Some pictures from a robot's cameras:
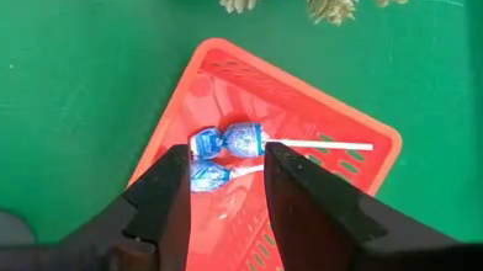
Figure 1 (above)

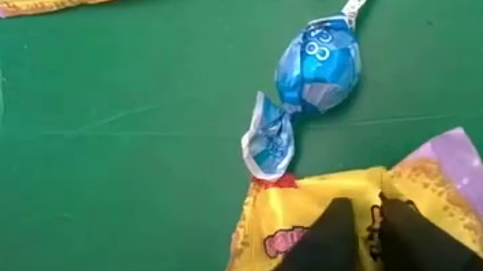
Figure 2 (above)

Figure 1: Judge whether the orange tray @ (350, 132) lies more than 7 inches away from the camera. yes
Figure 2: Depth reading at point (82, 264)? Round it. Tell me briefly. 5 inches.
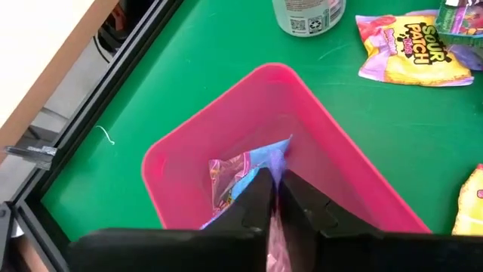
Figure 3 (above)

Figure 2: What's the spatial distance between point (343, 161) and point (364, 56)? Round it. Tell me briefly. 1 inch or so.
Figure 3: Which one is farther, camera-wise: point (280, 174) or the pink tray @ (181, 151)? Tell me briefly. Farther: the pink tray @ (181, 151)
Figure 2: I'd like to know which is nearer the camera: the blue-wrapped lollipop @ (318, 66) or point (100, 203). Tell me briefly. The blue-wrapped lollipop @ (318, 66), I think.
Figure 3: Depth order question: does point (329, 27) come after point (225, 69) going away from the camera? no
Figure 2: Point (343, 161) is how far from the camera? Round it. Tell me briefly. Approximately 4 inches.
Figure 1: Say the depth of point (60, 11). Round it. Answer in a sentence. The depth is 8 inches.
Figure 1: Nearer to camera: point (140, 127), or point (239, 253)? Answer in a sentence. The nearer one is point (140, 127).
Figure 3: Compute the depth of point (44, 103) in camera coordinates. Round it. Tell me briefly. About 13 inches from the camera.
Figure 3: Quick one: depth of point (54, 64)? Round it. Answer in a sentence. It's roughly 13 inches from the lens.
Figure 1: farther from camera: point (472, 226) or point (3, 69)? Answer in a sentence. I think point (472, 226).
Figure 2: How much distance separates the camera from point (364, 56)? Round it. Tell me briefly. 4 inches from the camera.
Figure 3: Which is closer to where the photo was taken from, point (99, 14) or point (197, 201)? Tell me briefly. Point (197, 201).
